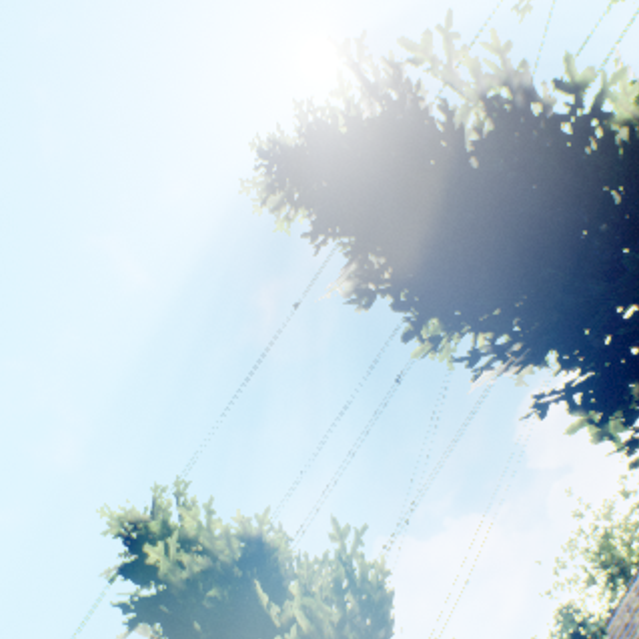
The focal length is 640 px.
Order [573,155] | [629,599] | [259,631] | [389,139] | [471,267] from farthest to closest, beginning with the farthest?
1. [629,599]
2. [389,139]
3. [471,267]
4. [573,155]
5. [259,631]

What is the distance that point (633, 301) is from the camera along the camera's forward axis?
5.71 meters

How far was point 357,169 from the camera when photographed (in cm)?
794

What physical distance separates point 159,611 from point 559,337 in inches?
206

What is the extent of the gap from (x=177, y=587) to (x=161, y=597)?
91cm

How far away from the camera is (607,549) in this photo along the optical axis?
227ft

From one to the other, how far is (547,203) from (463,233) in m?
0.84

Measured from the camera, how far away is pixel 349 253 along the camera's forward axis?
812 centimetres

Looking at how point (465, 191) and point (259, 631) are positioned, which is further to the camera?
point (465, 191)

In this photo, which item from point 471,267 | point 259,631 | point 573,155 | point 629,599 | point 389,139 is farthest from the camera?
point 629,599

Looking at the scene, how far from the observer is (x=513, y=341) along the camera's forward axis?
298 inches

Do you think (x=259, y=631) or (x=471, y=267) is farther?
(x=471, y=267)

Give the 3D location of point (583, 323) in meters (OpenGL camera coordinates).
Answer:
(2.73, -0.08, -6.85)

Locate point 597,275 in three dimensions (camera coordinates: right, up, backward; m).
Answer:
(3.01, 0.43, -7.23)

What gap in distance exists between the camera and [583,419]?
7498 millimetres

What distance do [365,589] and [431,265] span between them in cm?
349

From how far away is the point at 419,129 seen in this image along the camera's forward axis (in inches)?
302

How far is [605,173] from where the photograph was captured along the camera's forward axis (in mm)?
5899

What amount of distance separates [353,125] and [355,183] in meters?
0.73

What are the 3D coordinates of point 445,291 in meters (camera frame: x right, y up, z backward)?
(1.46, 0.29, -7.66)

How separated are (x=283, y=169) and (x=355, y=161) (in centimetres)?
178

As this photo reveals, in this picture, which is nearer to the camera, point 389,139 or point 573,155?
point 573,155

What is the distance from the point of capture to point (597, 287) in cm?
601
